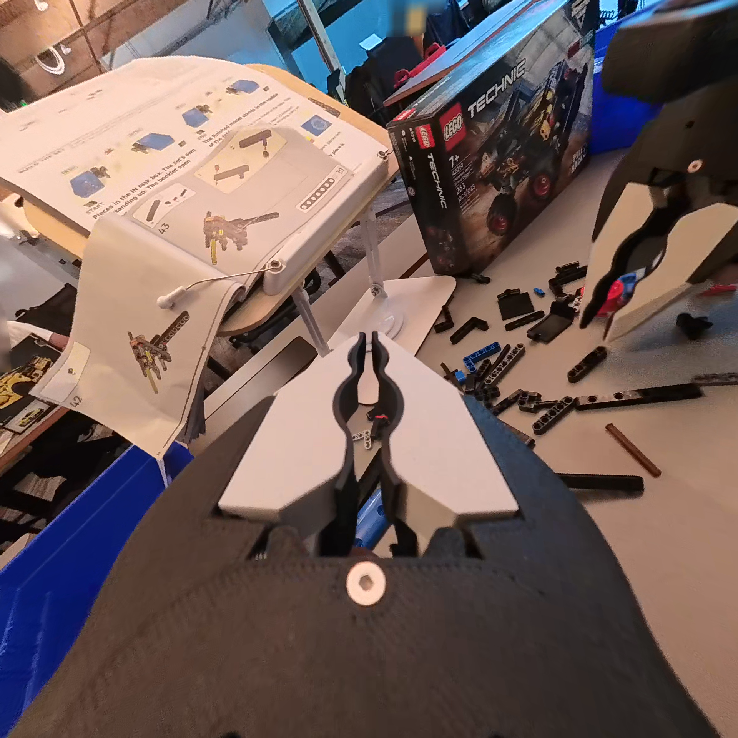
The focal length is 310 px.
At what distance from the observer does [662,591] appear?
6.40 inches

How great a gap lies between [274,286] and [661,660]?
27.8 cm

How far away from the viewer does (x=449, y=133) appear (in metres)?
0.302

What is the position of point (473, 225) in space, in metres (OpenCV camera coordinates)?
(0.125, -0.172, 0.370)

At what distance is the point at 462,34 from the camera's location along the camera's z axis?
3121mm

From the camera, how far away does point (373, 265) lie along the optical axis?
0.438 m

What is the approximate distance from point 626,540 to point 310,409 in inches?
8.31

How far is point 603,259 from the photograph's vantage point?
0.226m

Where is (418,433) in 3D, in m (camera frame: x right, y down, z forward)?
(0.013, 0.017, 0.082)

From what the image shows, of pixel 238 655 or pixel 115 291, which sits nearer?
pixel 238 655

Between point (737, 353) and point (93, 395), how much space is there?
50.5cm

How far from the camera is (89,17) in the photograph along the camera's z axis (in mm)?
4090

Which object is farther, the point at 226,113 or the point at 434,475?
the point at 226,113

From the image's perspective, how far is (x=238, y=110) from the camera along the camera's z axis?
340mm

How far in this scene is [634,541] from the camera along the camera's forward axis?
18.0 cm

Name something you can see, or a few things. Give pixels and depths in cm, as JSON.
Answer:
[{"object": "set box", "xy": [499, 160], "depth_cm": 35.0}, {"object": "instruction booklet", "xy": [223, 207], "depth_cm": 28.1}]

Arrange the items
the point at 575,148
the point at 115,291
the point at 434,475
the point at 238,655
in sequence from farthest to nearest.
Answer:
the point at 575,148, the point at 115,291, the point at 434,475, the point at 238,655

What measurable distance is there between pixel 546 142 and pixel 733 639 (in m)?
0.470
